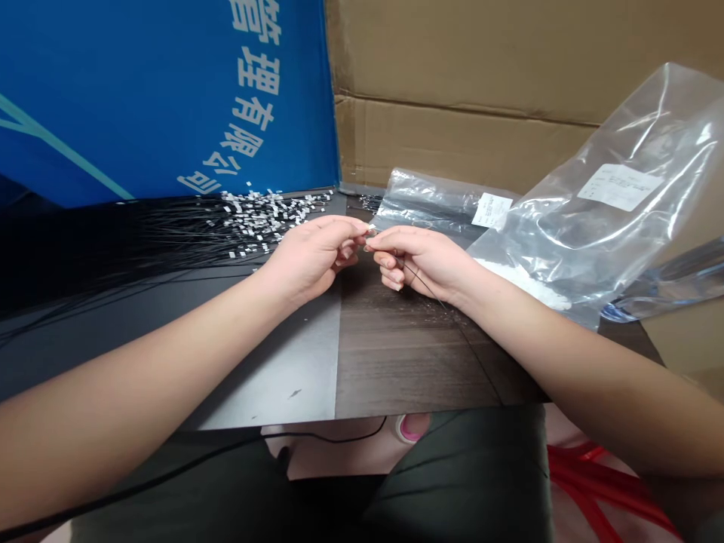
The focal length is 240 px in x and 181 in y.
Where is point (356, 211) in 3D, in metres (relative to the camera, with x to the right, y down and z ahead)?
(-0.007, -0.140, 0.432)

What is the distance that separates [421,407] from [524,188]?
44.9 centimetres

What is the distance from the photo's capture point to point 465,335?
0.266m

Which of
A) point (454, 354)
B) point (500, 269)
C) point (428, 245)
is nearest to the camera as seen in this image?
point (428, 245)

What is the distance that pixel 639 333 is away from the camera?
26.2cm

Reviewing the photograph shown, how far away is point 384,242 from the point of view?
0.239 meters

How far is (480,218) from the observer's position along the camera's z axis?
1.188 feet

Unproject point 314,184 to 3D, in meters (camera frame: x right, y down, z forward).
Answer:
(-0.085, -0.211, 0.457)

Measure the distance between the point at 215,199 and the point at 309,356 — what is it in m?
0.325

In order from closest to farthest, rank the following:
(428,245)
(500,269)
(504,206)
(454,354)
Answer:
1. (428,245)
2. (454,354)
3. (500,269)
4. (504,206)

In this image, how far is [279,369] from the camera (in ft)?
0.815

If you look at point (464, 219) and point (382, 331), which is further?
point (464, 219)

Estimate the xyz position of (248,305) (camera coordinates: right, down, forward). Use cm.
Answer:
(-9.3, 3.8, 21.2)

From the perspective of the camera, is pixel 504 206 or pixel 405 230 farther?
pixel 504 206

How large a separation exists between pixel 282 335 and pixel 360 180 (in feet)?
1.149

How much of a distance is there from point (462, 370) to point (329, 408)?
0.452 ft

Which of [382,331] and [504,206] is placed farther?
[504,206]

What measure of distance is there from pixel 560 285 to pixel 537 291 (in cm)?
4.6

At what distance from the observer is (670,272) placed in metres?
0.214

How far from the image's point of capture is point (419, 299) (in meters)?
0.303

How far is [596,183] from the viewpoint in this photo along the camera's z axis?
258 millimetres

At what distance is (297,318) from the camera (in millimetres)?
288

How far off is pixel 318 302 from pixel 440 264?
0.533ft
